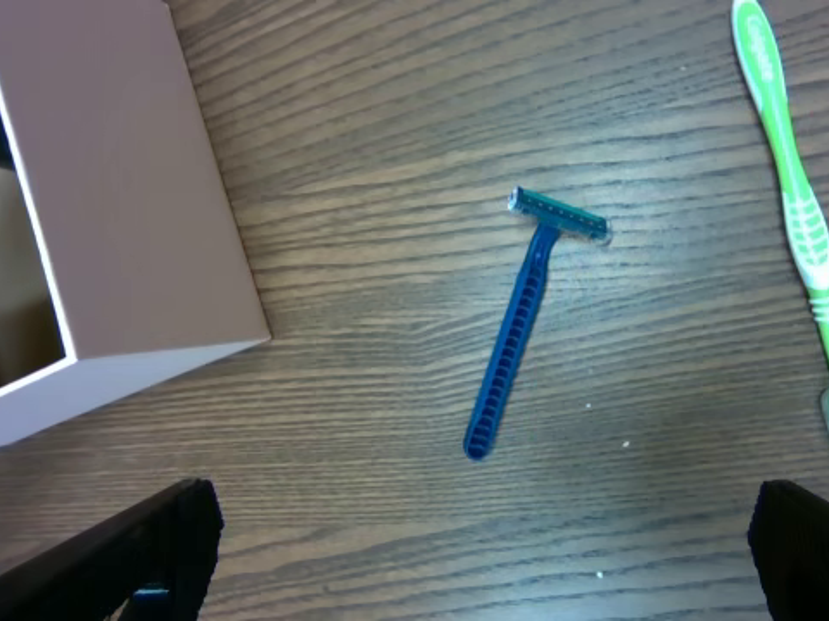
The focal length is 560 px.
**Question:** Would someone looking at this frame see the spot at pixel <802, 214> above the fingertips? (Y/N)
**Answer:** Y.

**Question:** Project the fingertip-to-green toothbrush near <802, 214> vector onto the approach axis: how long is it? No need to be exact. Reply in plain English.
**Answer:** The forward distance from the fingertips along the approach axis to the green toothbrush near <802, 214> is 5 inches.

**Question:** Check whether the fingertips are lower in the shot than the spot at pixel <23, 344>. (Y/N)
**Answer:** Y.

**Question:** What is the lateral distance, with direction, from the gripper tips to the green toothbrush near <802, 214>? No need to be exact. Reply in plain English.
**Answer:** With respect to the gripper tips, the lateral displacement of the green toothbrush near <802, 214> is 5 inches to the right.

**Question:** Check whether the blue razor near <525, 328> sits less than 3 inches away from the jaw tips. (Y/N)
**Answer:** N.

